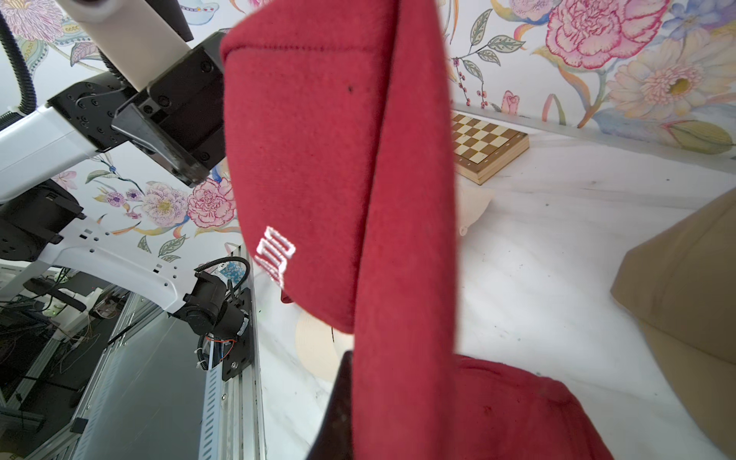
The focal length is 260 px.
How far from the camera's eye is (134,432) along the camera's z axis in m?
0.532

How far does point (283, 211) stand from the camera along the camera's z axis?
90mm

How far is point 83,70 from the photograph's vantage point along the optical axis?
0.536m

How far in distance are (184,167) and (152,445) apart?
0.612 m

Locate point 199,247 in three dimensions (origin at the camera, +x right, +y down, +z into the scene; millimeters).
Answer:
(-494, 76, 792)

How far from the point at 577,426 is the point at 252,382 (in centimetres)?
47.9

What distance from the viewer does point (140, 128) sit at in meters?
0.160

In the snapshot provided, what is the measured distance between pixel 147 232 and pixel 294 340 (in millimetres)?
555

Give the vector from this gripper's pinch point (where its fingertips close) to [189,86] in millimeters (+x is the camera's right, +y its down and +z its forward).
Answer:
(-121, -140, 88)

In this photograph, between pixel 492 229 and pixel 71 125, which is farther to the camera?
pixel 492 229

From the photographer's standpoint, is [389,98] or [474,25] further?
[474,25]

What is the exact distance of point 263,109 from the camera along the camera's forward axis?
0.276 feet

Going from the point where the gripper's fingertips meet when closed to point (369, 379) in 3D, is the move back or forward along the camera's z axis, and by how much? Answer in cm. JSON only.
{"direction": "back", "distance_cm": 3.2}

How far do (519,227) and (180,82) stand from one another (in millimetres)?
450

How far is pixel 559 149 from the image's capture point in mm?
461

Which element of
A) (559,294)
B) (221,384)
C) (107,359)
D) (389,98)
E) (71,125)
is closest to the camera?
(389,98)

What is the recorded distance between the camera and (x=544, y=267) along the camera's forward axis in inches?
13.77

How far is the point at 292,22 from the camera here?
2.81 inches

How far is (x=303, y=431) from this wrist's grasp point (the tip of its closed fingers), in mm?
371

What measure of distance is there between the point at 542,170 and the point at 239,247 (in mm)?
822

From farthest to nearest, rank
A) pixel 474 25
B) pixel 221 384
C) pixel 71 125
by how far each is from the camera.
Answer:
pixel 474 25, pixel 221 384, pixel 71 125

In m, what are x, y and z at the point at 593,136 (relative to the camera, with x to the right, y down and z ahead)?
(0.419, -0.140, 0.459)

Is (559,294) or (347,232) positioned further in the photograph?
(559,294)

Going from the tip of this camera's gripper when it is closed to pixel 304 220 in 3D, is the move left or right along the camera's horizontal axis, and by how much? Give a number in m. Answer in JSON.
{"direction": "left", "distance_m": 0.019}

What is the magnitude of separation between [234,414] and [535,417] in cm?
46.8

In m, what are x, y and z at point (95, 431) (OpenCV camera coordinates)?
(-0.605, 0.454, 0.591)

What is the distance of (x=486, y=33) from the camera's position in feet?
1.806
